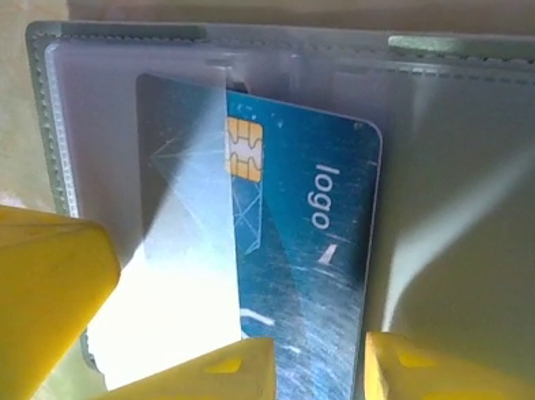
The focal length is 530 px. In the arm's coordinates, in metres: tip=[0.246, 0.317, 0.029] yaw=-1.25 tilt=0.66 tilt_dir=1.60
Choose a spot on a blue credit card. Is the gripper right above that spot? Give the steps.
Blue credit card: at (306, 221)
Where the gripper would land: (338, 344)
Error right in the picture ≈ -0.005 m
Error up in the picture ≈ 0.024 m
Picture right, in the arm's axes = (cos(yaw), sin(yaw)) = (cos(-1.25), sin(-1.25)) = (0.315, -0.949)
Picture up, in the arm's axes = (-sin(yaw), cos(yaw)) = (0.949, 0.315)
Move = error right * picture right + error up * picture up = -0.005 * (0.315, -0.949) + 0.024 * (0.949, 0.315) = (0.021, 0.012) m
Goal = tip + move = (0.246, 0.317) + (0.021, 0.012) = (0.267, 0.329) m
Length of the move = sqrt(0.021^2 + 0.012^2) = 0.024 m
Lined up (within 0.02 m)? 0.024 >= 0.02, so no
